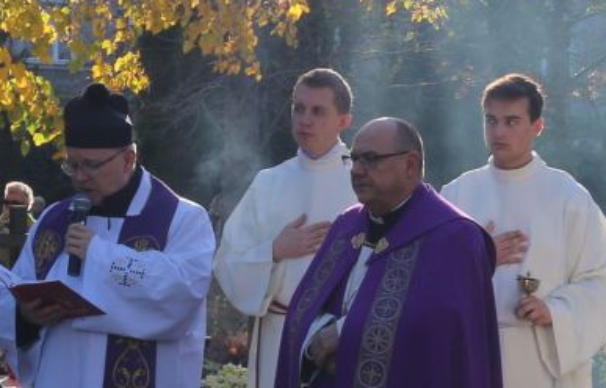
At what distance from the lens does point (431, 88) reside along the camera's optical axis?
1096 inches

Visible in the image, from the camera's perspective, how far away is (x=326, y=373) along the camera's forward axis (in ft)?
19.5

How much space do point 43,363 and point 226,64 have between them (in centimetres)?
660

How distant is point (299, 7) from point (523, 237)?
14.7 ft

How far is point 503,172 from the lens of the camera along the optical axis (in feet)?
24.6

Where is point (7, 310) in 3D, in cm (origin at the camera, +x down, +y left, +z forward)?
(43, 109, 659)

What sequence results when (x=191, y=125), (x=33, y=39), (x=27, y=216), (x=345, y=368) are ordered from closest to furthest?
(x=345, y=368) < (x=33, y=39) < (x=27, y=216) < (x=191, y=125)

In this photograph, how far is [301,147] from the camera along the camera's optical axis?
7842 millimetres

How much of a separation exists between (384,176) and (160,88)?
15.7m

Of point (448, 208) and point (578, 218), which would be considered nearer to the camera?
point (448, 208)

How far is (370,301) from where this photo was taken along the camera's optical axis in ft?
19.3

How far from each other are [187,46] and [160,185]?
431cm

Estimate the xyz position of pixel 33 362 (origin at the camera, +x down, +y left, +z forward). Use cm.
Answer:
(63, 101, 670)

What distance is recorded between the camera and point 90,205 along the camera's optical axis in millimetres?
6662

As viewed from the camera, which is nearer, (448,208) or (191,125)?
(448,208)

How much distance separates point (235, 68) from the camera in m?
12.8

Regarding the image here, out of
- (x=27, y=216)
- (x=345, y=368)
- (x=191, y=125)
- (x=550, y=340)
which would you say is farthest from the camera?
(x=191, y=125)

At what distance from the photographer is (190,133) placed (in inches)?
826

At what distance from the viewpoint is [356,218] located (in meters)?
6.23

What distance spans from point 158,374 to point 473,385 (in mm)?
1485

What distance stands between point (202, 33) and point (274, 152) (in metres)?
11.0

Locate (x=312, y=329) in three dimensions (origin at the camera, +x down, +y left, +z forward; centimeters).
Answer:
(45, -3, 599)

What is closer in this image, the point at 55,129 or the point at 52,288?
the point at 52,288
